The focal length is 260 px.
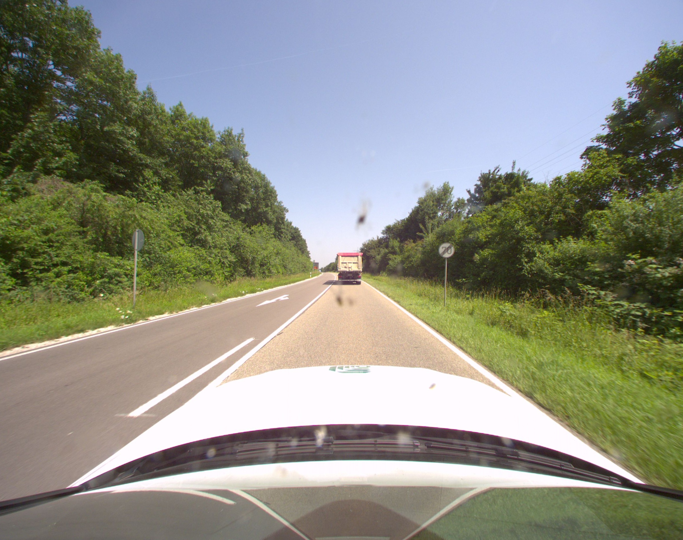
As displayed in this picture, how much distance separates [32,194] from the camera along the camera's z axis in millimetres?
13285

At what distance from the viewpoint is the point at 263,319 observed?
26.2ft

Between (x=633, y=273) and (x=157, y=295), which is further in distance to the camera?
(x=157, y=295)

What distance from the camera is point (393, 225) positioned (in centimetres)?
6360

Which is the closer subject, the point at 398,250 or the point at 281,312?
the point at 281,312

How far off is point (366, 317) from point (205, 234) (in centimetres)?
1833

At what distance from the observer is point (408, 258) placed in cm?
3166

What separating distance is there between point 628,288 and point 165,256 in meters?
19.6

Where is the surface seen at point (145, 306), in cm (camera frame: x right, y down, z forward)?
(-720, 135, 917)

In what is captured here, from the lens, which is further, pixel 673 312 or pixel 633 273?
pixel 633 273

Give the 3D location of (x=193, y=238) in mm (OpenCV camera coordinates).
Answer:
(-14280, -2737, 23794)

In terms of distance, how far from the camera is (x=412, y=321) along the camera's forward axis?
7606 mm

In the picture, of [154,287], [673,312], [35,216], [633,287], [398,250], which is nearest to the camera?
[673,312]

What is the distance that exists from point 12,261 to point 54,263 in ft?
3.35

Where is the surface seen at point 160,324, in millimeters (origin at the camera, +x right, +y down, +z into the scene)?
(-5256, 1566, 7243)

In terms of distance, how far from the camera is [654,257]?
6234 mm

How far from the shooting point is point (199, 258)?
20934mm

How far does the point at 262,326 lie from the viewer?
7057mm

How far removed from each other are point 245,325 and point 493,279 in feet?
37.1

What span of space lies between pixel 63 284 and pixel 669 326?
59.8 ft

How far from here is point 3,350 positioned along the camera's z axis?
4916mm

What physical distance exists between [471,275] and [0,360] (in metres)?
16.6

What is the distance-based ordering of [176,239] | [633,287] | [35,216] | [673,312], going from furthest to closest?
[176,239]
[35,216]
[633,287]
[673,312]
